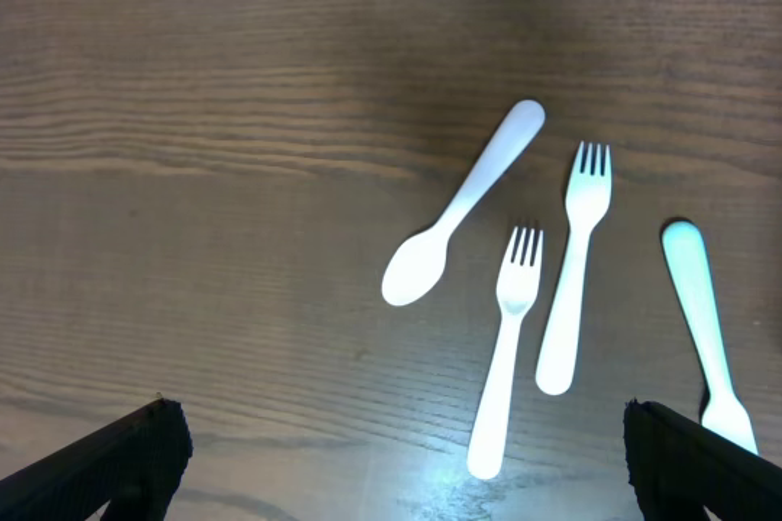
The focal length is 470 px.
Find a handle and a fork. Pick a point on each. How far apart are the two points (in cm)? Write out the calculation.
Handle: at (488, 434), depth ≈ 30.0 cm
Fork: at (520, 268), depth ≈ 30.1 cm
Difference in the image plane ≈ 10.8 cm
Depth difference = 30.1 - 30.0 = 0.1 cm
Distance = √(difference in the image plane² + depth difference²) = √(10.8² + 0.1²) = 10.8 cm
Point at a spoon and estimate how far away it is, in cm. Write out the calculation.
Pixel: (417, 262)
Edges: (391, 303), (528, 100)
Size in pixels = √((528 - 391)² + (303 - 100)²) = 245 px
Physical size ≈ 16.1 cm
Distance from the camera = focal length · physical size / size in pixels = 470 · 16.1 / 245 = 30.9 cm
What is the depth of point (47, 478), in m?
0.062
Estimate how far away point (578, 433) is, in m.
0.291
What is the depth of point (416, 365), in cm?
31.2
